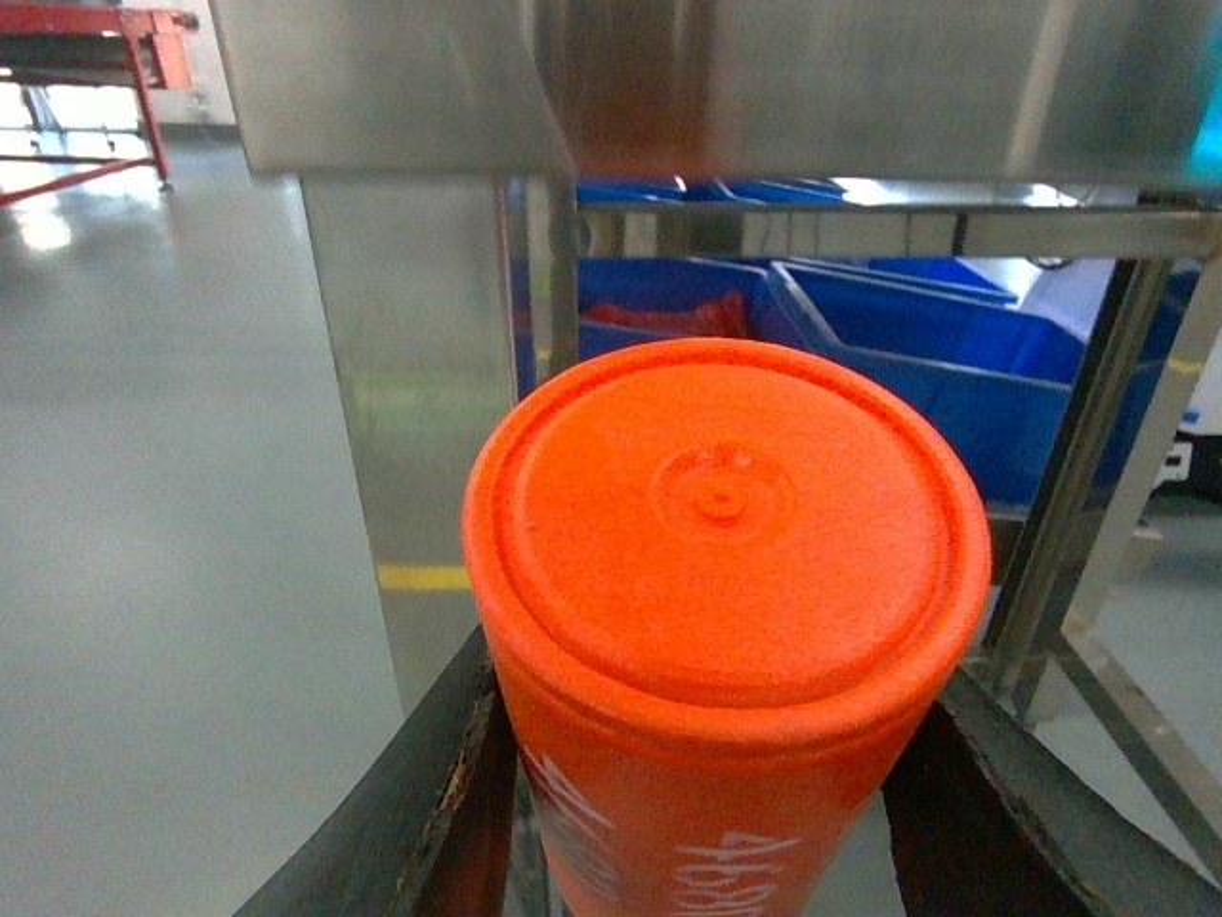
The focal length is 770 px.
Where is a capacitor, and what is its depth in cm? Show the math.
Position in the image: (726, 572)
Edge pixels: (484, 627), (976, 627)
Apparent size = 976 − 484 = 492 px
True size ≈ 4.0 cm
Depth = focal length × true size / apparent size = 770 × 4.0 / 492 = 6.3 cm
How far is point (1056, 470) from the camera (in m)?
0.85
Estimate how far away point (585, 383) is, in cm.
7.6
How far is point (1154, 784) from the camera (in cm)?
72.1
